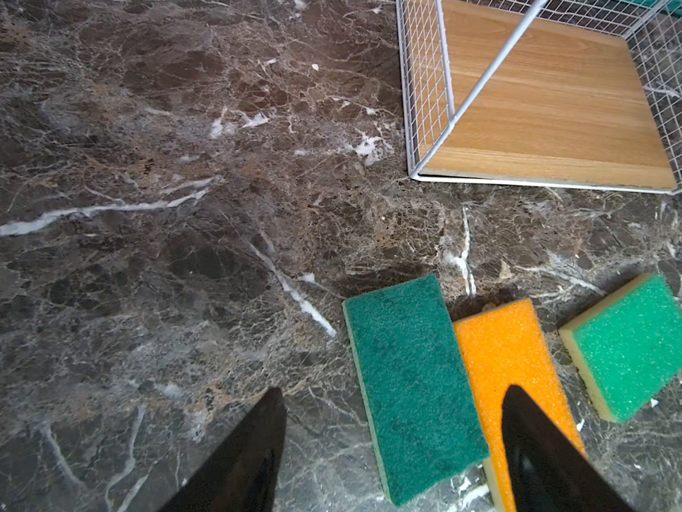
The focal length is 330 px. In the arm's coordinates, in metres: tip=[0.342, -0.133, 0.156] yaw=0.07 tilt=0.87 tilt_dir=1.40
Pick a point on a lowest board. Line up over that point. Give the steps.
Lowest board: pixel (552, 98)
Spot straight below the gripper: (330, 377)
Gap right in the image: about 0.211 m
Gap up in the image: about 0.241 m
Image right, in the arm's axes = (cos(yaw), sin(yaw)) = (cos(0.07), sin(0.07)) = (0.998, 0.070)
Image up, in the arm's axes = (-sin(yaw), cos(yaw)) = (-0.070, 0.998)
Move = gap right * image right + gap up * image up = 0.211 * (0.998, 0.070) + 0.241 * (-0.070, 0.998) = (0.194, 0.255) m
New position = tip + move = (0.342, -0.133) + (0.194, 0.255) = (0.536, 0.122) m
Length of the move = sqrt(0.194^2 + 0.255^2) = 0.320 m
Lined up before moving (within 0.02 m)? 0.320 >= 0.02, so no
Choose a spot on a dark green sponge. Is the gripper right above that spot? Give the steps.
Dark green sponge: pixel (414, 385)
Spot straight below the gripper: (330, 377)
Gap right in the image: about 0.053 m
Gap up in the image: about -0.005 m
Image right, in the arm's axes = (cos(yaw), sin(yaw)) = (cos(0.07), sin(0.07)) = (0.998, 0.070)
Image up, in the arm's axes = (-sin(yaw), cos(yaw)) = (-0.070, 0.998)
Move = gap right * image right + gap up * image up = 0.053 * (0.998, 0.070) + (-0.005) * (-0.070, 0.998) = (0.053, -0.001) m
New position = tip + move = (0.342, -0.133) + (0.053, -0.001) = (0.395, -0.134) m
Length of the move = sqrt(0.053^2 + (-0.001)^2) = 0.053 m
Lined up (within 0.02 m)? 0.053 >= 0.02, so no
